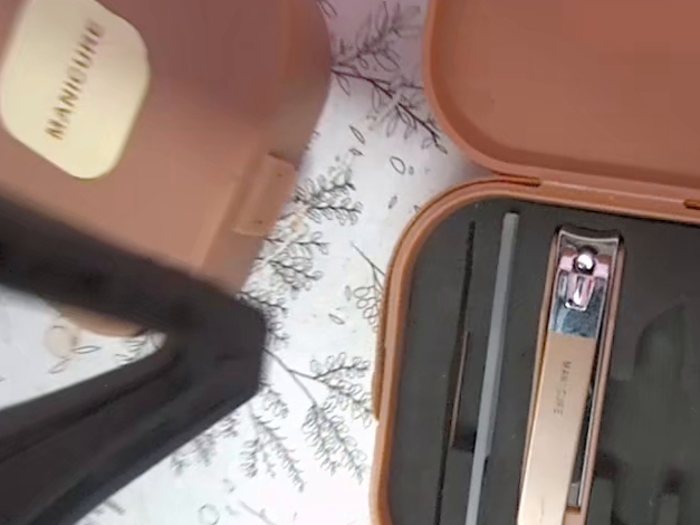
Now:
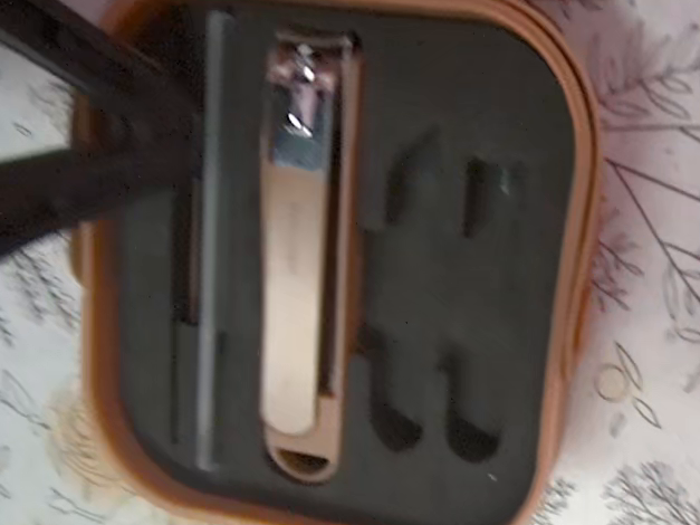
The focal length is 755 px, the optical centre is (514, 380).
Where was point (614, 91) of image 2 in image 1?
out of view
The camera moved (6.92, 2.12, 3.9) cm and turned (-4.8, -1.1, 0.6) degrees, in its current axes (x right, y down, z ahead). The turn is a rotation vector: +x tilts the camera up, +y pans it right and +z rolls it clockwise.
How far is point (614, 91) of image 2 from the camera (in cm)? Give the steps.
Same point in image 1: out of view, so can't triangulate
Estimated depth ≈ 15.2 cm
